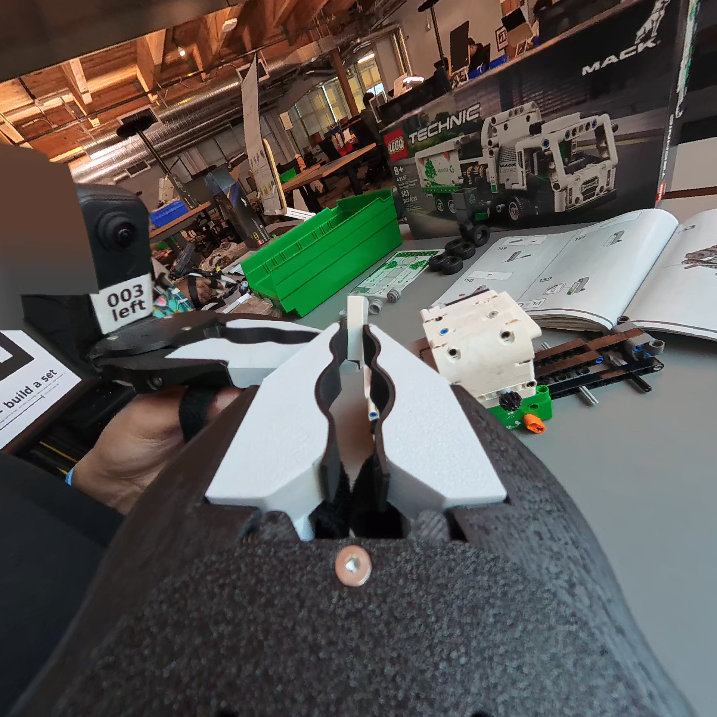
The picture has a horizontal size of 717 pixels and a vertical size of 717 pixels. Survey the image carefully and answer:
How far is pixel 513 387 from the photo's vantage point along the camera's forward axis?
19.8 cm

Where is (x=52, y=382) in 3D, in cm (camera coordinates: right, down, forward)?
(-49.3, 3.8, 48.4)

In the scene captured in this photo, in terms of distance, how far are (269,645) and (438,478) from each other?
0.042 m

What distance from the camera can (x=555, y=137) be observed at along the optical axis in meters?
0.352

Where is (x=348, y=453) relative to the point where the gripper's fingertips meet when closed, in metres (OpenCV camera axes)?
(-0.008, 0.101, 0.120)

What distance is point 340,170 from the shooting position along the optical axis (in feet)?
10.594

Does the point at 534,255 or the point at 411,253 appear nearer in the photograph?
the point at 534,255

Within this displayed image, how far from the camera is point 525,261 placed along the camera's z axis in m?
0.372

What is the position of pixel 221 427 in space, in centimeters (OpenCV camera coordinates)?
(-3.6, 1.8, 8.0)

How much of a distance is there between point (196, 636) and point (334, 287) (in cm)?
54.8

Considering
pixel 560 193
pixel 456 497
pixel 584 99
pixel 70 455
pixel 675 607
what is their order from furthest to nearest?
pixel 70 455
pixel 560 193
pixel 584 99
pixel 675 607
pixel 456 497

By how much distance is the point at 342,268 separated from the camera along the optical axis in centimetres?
55.5

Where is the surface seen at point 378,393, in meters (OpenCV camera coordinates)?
(0.007, 0.012, 0.105)

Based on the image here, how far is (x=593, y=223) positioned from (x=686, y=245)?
13.6 centimetres

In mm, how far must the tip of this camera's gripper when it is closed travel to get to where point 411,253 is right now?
455

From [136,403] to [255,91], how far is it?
121.2 centimetres

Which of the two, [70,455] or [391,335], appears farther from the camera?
[70,455]

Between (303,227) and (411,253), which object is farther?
(303,227)

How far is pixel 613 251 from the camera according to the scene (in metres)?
0.288

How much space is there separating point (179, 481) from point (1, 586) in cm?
18.6

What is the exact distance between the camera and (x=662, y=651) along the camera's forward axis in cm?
12.6

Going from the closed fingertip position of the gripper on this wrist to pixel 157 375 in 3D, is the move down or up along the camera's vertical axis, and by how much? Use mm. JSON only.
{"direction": "down", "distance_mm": 24}

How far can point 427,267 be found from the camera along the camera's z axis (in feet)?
1.604

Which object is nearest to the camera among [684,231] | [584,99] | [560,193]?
[684,231]

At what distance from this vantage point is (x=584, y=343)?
0.226 m

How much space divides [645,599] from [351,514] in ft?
0.513

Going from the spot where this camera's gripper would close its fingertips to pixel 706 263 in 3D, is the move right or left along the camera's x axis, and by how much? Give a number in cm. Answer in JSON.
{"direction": "right", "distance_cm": 27.7}
